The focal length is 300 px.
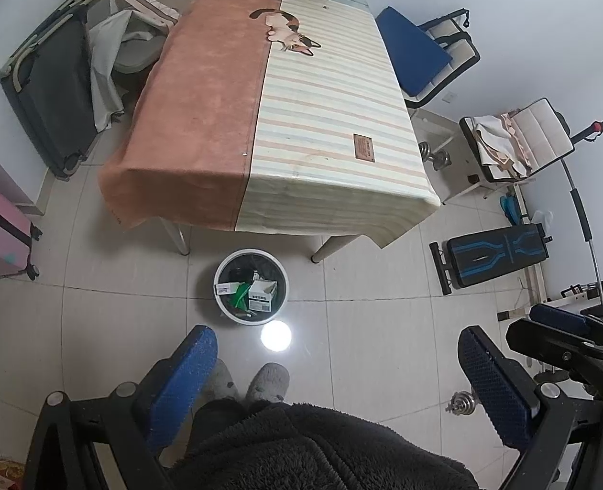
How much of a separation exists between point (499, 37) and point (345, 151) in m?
1.48

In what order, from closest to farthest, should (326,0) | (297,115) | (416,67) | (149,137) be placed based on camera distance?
(149,137)
(297,115)
(326,0)
(416,67)

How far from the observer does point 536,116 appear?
1.23 m

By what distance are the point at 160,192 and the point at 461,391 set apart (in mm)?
1658

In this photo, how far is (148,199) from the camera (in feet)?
1.88

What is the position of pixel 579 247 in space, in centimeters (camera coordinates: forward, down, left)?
(134.9, 2.5, -192.0)

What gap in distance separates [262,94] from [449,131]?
191.4 centimetres

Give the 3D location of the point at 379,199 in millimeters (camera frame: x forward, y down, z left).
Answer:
(642, -105, -177)

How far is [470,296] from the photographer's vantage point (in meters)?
1.52

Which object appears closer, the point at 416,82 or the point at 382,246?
the point at 382,246

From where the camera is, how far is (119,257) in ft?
3.40

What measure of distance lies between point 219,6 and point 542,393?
1.08m

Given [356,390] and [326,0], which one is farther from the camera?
[356,390]

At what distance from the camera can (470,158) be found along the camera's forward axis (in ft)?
6.51

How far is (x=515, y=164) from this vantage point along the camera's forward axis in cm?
130.4

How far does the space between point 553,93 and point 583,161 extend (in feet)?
1.82

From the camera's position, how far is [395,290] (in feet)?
4.49

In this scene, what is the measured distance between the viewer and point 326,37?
0.76 m

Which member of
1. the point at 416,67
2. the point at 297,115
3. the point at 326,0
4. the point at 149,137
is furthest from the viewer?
the point at 416,67

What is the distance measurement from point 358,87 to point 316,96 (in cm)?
14.9

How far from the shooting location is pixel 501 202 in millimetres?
1950

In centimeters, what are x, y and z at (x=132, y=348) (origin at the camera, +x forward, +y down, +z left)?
(94.9, 39.2, 66.4)

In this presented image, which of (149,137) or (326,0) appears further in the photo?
(326,0)
